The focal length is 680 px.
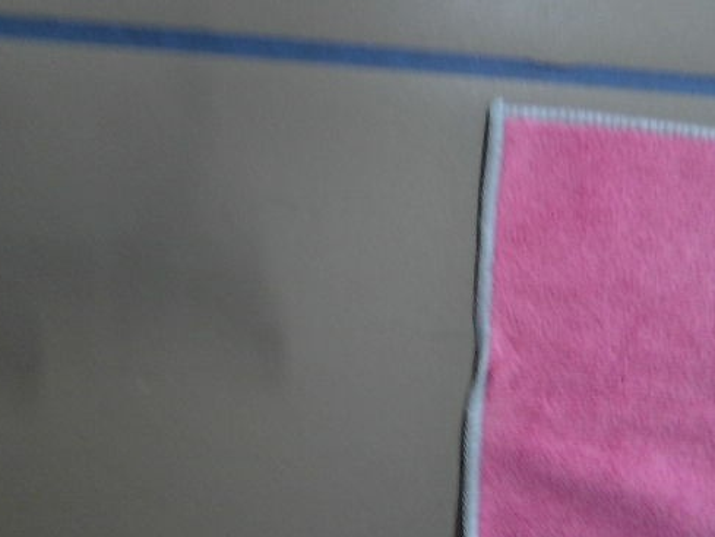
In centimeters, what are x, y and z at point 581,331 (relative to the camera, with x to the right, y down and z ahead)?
(9.3, 2.6, 28.5)

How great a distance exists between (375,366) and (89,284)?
0.114m

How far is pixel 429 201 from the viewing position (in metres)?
0.281

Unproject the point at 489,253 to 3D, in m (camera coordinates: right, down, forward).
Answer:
(0.055, -0.006, 0.282)

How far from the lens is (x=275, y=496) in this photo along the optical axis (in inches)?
10.34

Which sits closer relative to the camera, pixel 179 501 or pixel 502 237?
pixel 179 501

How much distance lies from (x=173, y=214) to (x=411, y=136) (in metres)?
0.101

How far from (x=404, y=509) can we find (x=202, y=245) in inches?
5.16

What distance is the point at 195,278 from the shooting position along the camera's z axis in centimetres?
26.4

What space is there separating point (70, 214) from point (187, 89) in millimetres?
66

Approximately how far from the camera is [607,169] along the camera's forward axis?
0.963 ft

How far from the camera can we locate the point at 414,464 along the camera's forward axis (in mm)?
272

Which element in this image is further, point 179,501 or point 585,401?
point 585,401

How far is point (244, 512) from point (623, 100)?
0.234 meters

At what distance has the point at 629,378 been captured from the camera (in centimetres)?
28.6

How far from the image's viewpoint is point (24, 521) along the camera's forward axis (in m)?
0.248

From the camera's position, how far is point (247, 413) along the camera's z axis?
263 mm

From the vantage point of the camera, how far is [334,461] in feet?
0.876

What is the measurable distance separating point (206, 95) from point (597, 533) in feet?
0.776

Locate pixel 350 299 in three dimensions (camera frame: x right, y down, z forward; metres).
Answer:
(-0.003, 0.012, 0.273)
